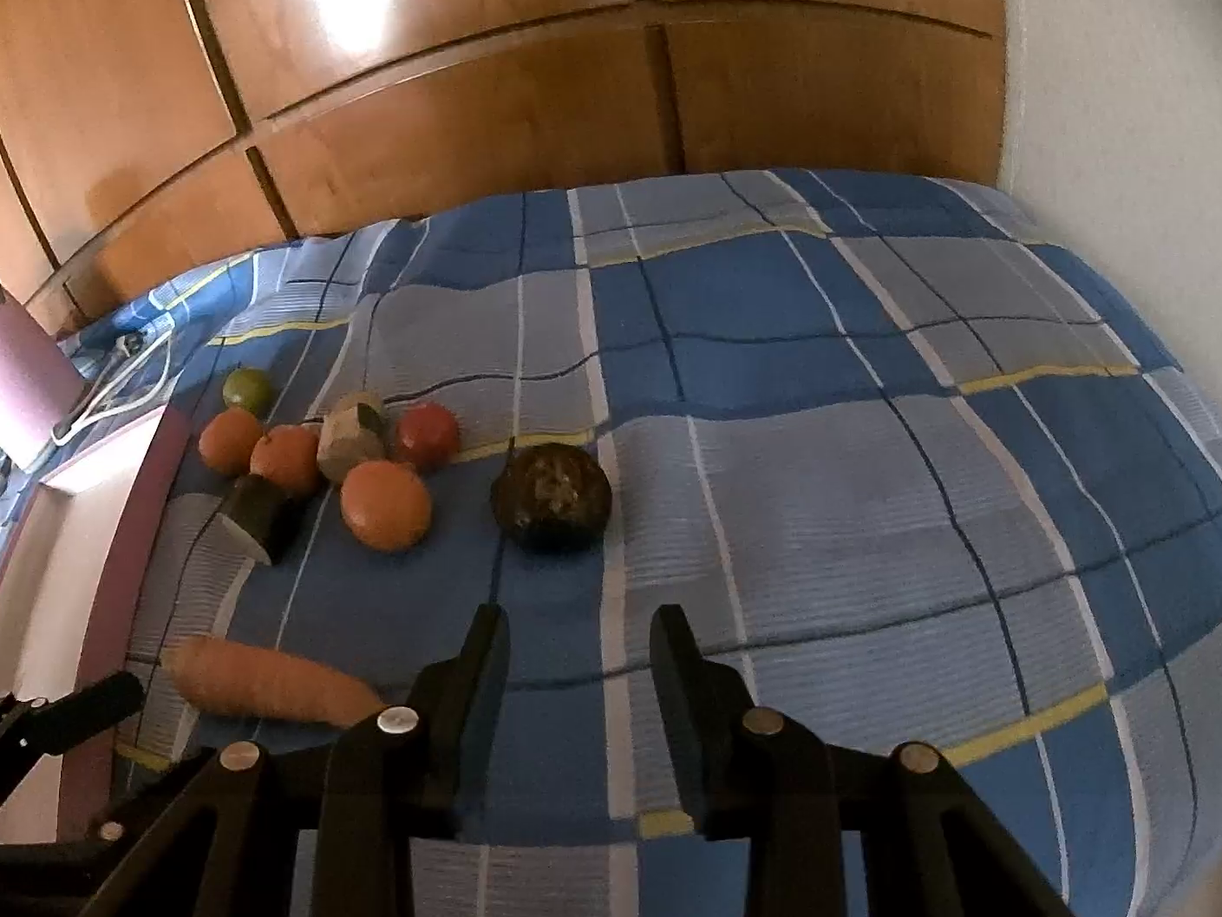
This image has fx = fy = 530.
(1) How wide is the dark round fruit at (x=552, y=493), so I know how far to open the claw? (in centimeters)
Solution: 4.3 cm.
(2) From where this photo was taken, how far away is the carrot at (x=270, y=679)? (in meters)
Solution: 0.148 m.
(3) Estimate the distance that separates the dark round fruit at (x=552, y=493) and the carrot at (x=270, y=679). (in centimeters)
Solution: 11.8 cm.
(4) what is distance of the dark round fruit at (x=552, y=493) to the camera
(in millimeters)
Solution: 181 mm.
